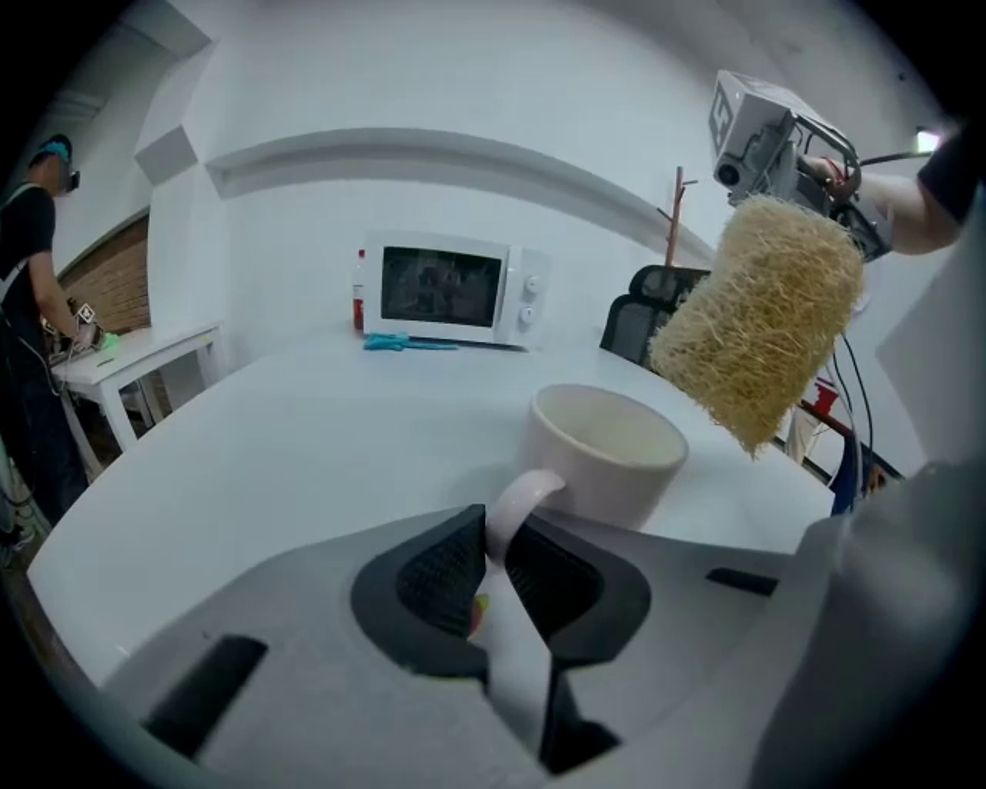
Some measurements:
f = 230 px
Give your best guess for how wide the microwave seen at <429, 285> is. Around 23.8cm.
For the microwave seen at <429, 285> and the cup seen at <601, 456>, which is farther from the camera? The microwave.
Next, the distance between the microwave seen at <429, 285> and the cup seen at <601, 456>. Around 51.9cm.
